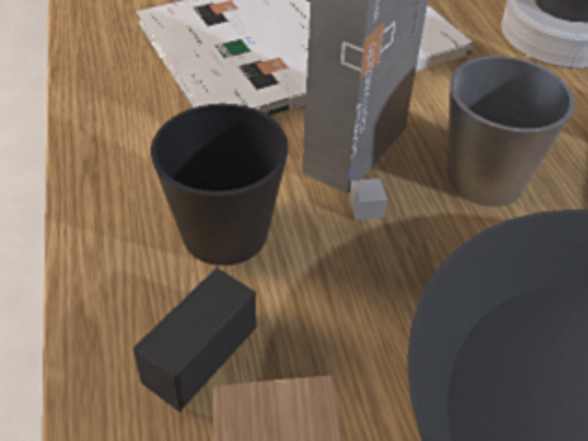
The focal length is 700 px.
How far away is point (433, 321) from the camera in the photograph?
385mm

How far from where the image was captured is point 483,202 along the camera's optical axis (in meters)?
0.486

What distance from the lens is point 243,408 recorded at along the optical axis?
0.303 metres

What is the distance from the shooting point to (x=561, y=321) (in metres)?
0.422

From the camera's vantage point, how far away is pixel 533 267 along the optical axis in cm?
43.2

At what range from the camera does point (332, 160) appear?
477 millimetres

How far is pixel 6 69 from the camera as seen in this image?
5.402 feet

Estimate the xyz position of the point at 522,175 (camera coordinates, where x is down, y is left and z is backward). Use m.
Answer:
(-0.030, -0.151, -0.460)

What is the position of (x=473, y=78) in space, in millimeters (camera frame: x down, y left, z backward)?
(-98, -125, -478)

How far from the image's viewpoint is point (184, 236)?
17.20 inches
